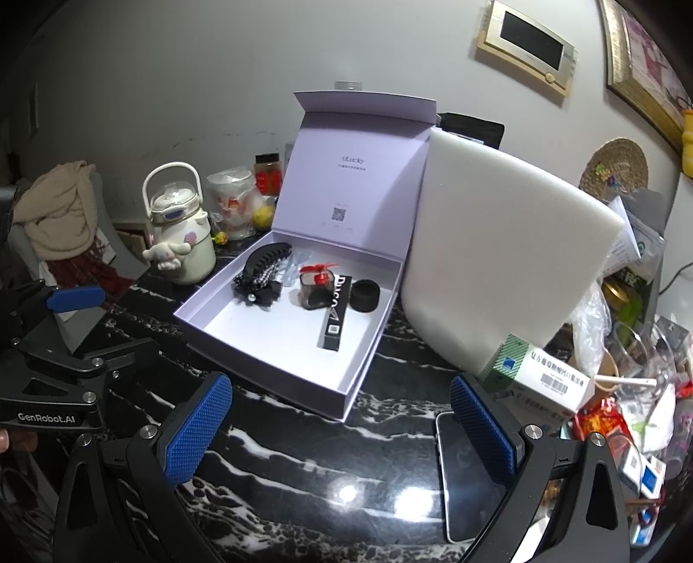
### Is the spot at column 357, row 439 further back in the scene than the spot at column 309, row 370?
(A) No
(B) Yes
A

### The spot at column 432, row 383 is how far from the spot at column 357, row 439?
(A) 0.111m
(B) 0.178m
A

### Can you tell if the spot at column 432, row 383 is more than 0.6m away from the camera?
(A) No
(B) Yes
A

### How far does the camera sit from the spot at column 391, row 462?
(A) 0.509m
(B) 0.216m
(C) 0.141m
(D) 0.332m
B

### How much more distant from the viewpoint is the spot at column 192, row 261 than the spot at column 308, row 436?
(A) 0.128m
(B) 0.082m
A

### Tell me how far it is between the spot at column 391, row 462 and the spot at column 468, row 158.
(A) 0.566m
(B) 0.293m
B

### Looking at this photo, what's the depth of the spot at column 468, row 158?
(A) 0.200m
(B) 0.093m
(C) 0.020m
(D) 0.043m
A

